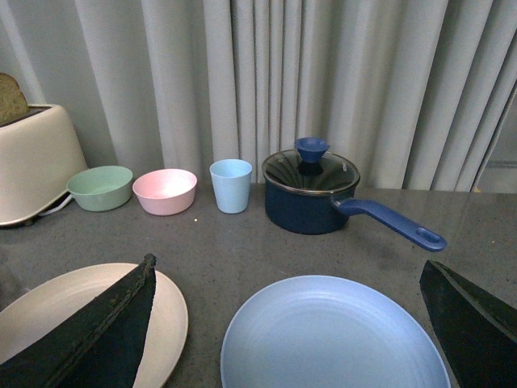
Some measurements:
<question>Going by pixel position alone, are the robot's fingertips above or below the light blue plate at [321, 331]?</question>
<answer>above</answer>
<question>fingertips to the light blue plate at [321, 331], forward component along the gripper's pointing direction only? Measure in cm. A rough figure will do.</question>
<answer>17</answer>
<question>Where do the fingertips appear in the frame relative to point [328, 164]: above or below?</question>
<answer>below</answer>
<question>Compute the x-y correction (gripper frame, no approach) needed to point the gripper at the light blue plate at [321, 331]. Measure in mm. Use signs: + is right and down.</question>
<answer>+66, +257</answer>
